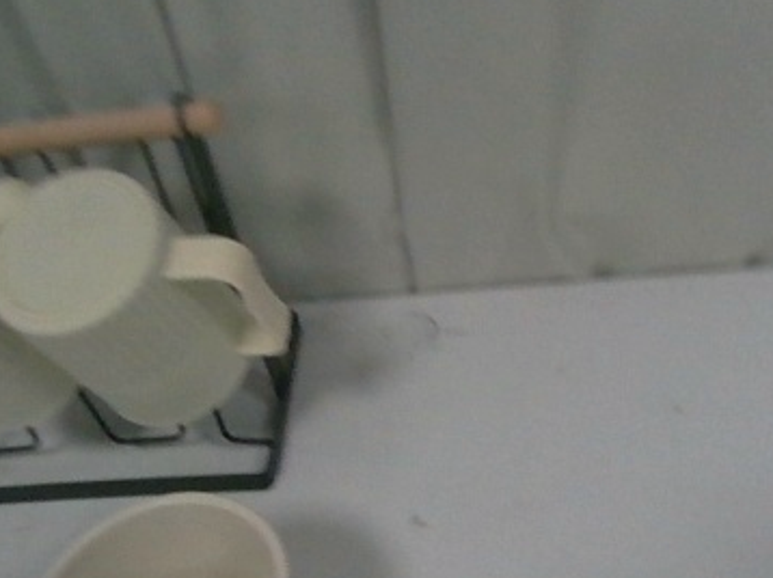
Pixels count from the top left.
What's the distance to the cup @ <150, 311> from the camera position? Around 33.2 cm.
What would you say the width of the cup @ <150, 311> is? Best guess: 7.5 cm.
